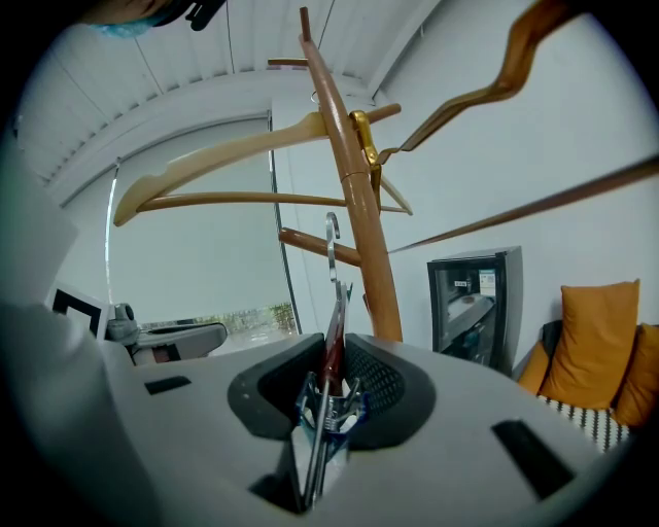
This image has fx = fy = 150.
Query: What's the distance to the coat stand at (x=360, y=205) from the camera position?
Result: Around 15.5 cm.
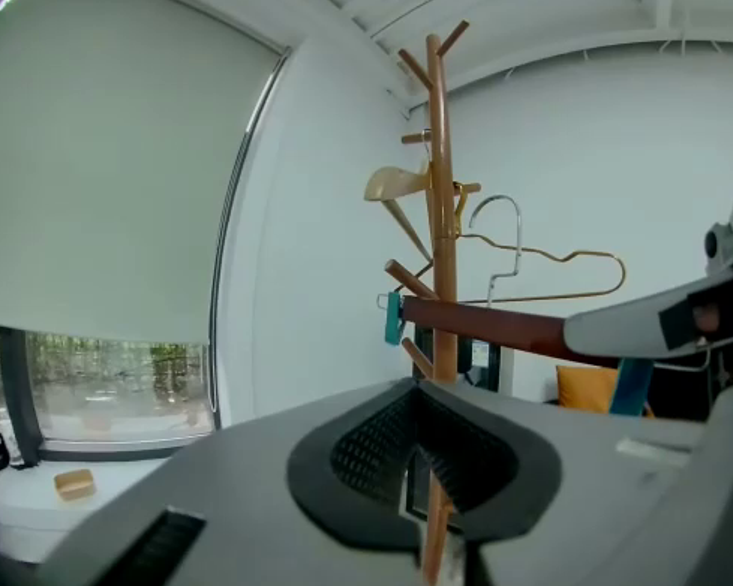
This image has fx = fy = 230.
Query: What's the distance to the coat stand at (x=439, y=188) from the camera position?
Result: Around 28.8 cm.
